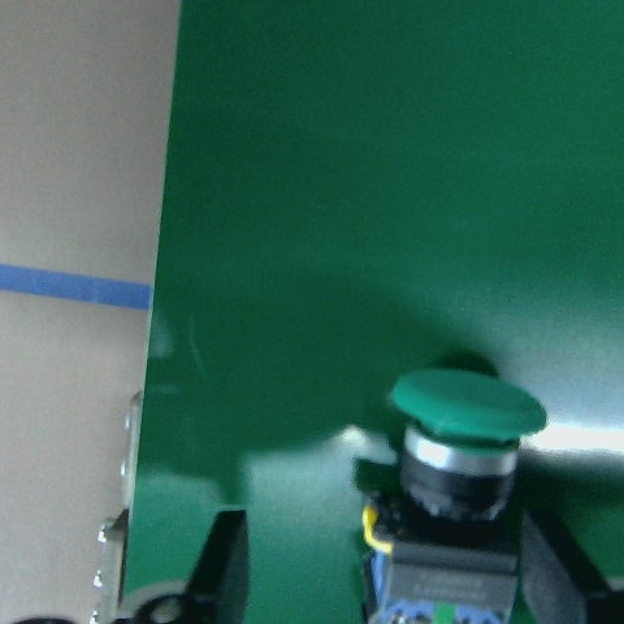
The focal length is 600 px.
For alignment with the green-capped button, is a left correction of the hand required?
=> No
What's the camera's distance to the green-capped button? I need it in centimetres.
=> 15 centimetres
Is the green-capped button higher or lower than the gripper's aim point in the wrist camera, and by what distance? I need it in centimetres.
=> 4 centimetres up
